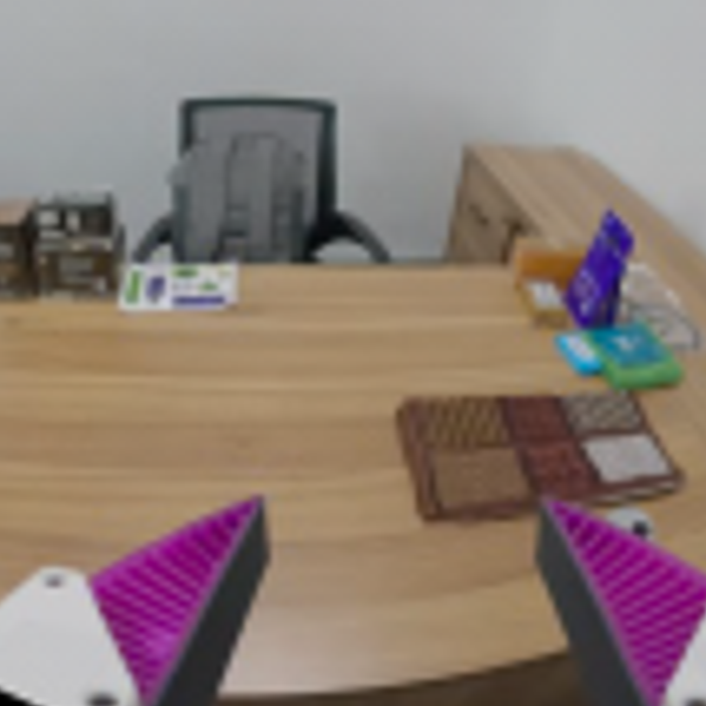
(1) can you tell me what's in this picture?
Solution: a gripper with magenta ridged fingers is over a wooden desk with a folded brown patterned cloth and some colourful packages on it, and there's a grey office chair behind the desk.
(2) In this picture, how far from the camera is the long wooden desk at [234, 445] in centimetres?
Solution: 69 centimetres
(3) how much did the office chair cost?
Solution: i can't tell what the chair cost just from the photo.
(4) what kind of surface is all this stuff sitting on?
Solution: it's sitting on a light wooden desk.
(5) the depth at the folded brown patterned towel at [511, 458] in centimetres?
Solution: 68 centimetres
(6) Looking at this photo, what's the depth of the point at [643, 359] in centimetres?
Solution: 84 centimetres
